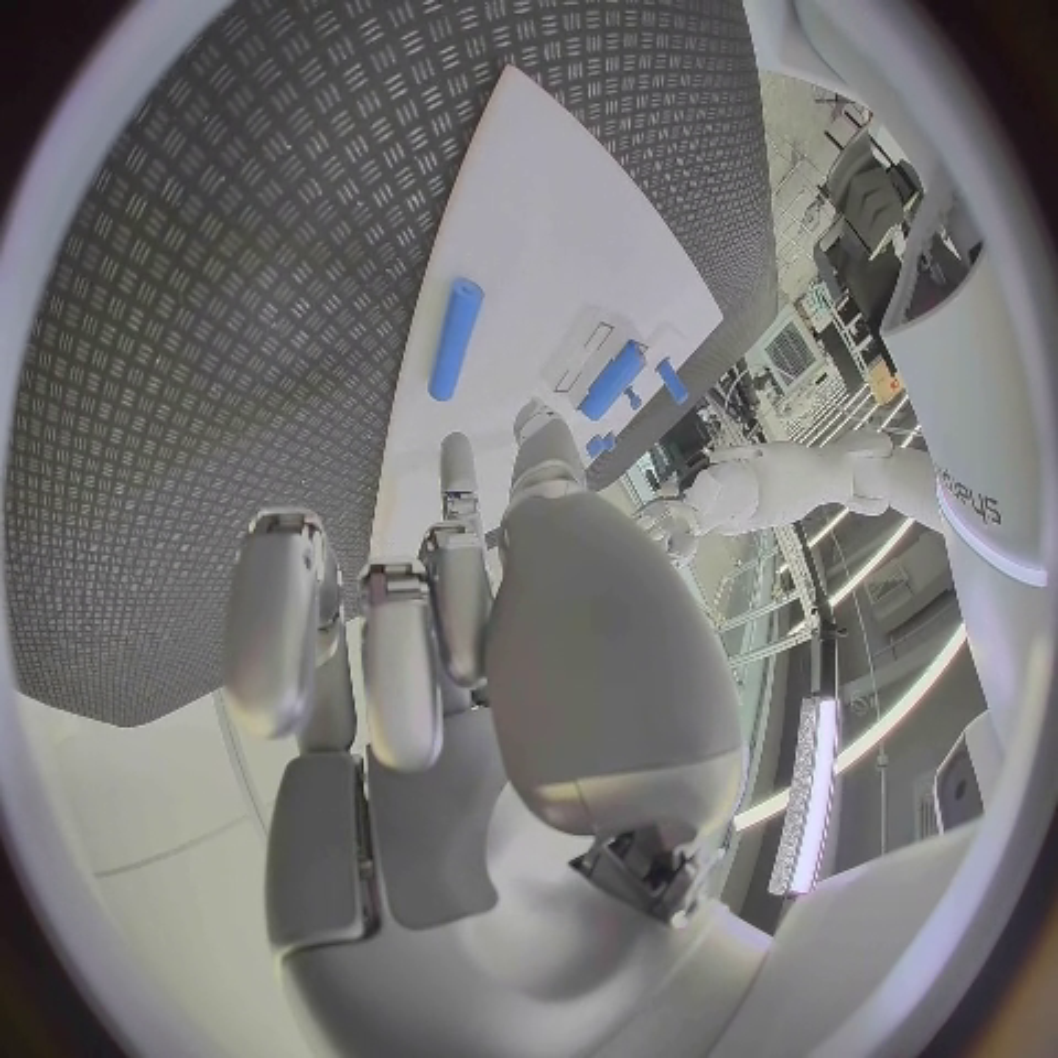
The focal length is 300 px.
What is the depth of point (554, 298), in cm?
15.0
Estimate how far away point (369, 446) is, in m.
0.166
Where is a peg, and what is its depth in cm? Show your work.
Pixel: (457, 336)
Edge pixels: (441, 399), (469, 281)
Span in pixels = √((469 - 441)² + (399 - 281)²) = 121 px
Physical span ≈ 5.0 cm
Distance from the camera = focal length · physical span / span in pixels = 300 · 5.0 / 121 = 12.4 cm
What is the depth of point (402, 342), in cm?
12.6
